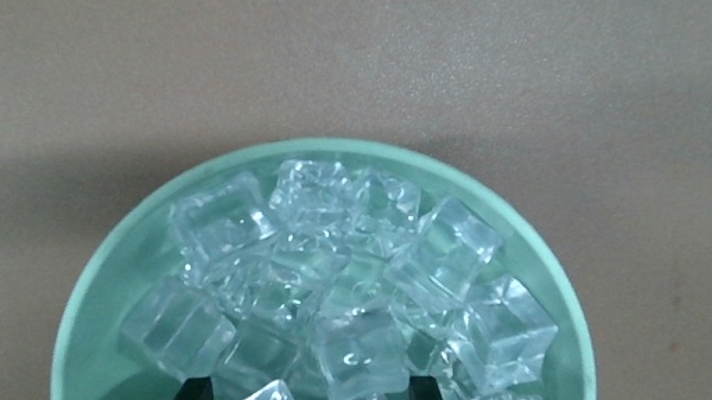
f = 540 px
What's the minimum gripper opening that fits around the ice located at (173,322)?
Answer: 2.8 cm
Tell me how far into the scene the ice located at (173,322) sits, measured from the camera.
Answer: 15.8 cm
